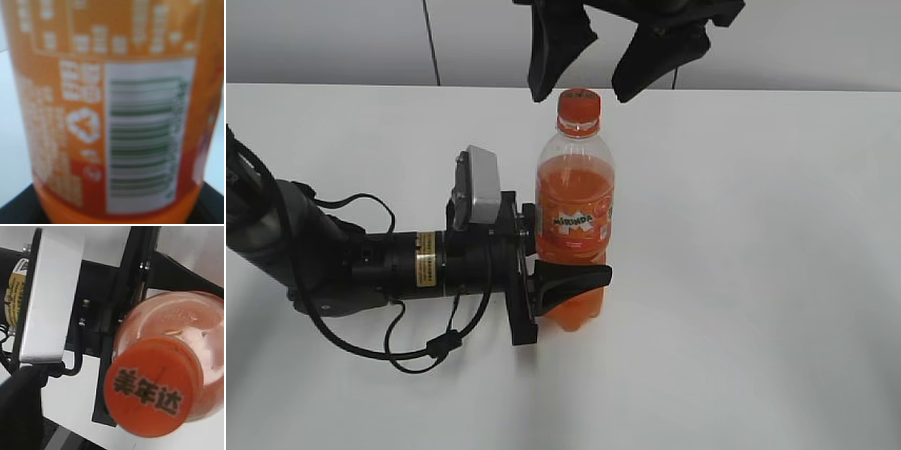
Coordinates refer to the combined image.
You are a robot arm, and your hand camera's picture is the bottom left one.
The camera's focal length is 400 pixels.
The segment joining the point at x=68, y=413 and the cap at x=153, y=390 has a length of 30.3 cm.
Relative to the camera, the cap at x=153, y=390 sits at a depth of 12.4 cm.
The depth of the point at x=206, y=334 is 15.3 cm.
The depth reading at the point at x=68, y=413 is 41.6 cm.
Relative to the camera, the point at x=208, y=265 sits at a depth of 34.3 cm.
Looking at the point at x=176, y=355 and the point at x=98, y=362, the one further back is the point at x=98, y=362.
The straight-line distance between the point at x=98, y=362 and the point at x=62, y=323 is 19.2 cm.
